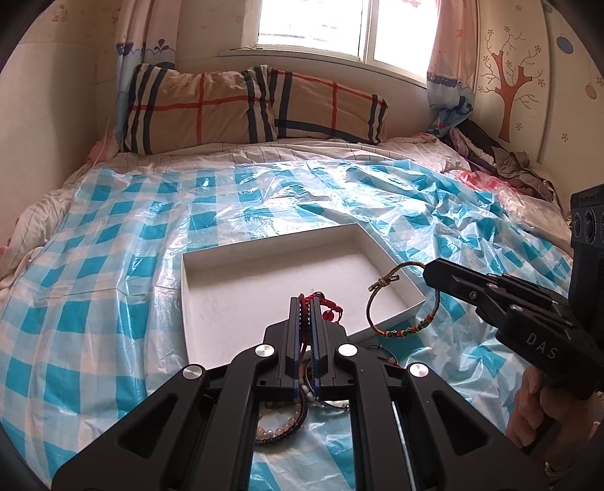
the surface at (x=370, y=174) range from camera (m): 0.680
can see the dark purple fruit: N
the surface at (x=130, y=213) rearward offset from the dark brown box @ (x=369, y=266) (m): can't see any dark brown box
est. distance the white box @ (x=234, y=287) to the surface at (x=182, y=75) (m): 0.914
the surface at (x=242, y=227) z-depth (m): 0.423
